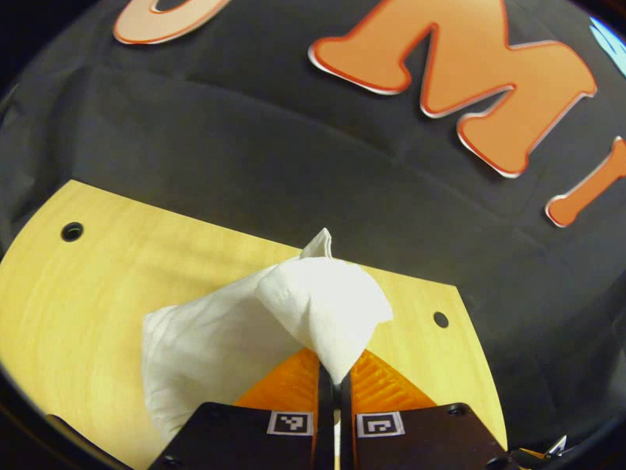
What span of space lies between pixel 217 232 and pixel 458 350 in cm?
68.8

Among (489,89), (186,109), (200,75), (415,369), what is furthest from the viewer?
(415,369)

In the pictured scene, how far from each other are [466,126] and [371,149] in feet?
0.500

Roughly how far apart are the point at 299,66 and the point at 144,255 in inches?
18.48

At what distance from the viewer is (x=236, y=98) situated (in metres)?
0.295

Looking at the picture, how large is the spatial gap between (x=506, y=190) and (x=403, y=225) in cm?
22.6

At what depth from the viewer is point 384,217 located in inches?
18.49

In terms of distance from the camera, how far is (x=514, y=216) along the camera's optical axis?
0.403m

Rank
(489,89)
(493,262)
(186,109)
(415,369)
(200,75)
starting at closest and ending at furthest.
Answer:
(489,89), (200,75), (186,109), (415,369), (493,262)

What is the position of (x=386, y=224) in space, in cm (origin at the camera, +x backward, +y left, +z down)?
(-48.5, -14.7, -2.4)

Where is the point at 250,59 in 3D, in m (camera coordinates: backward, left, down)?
(-0.243, 0.088, -0.257)

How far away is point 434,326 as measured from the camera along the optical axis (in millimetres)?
550

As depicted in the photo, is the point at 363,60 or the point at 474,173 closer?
the point at 363,60

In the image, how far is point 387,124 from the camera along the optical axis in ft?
1.013

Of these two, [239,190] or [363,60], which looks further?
[239,190]

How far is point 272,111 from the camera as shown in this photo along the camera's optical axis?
312 mm

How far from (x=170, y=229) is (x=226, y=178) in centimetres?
21.2

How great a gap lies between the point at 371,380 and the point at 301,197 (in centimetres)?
39.2

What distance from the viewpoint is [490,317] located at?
66.1 cm

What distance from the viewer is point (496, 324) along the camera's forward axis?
0.658 m

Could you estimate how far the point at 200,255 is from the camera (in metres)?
0.491

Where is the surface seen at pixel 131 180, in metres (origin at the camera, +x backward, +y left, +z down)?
(-0.439, 0.405, -0.136)
